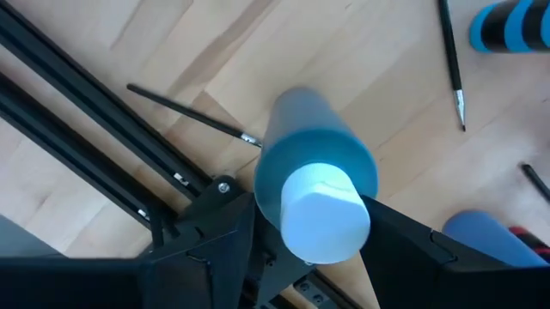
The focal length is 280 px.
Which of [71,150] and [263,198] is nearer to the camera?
[263,198]

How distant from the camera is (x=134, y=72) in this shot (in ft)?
0.752

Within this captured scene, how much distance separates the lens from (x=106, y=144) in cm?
25.2

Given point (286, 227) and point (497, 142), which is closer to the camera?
point (286, 227)

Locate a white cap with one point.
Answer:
[317,185]

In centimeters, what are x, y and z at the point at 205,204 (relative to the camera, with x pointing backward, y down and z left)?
(-24.1, 4.1, 6.2)

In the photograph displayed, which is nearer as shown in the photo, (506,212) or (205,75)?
(205,75)

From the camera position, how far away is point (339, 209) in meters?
0.083

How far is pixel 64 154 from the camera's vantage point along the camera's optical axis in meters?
0.239

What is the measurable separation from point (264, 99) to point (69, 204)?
8.98 inches

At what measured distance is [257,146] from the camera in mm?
247

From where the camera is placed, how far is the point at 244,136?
24.1 centimetres

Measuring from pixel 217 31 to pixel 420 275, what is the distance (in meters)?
0.211

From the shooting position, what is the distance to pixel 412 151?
0.242 meters

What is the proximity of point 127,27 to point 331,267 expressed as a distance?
0.289 metres

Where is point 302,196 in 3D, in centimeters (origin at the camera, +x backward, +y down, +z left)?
(-8.2, 1.1, -0.7)

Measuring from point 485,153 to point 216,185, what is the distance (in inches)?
9.19

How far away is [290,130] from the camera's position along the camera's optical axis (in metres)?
0.112
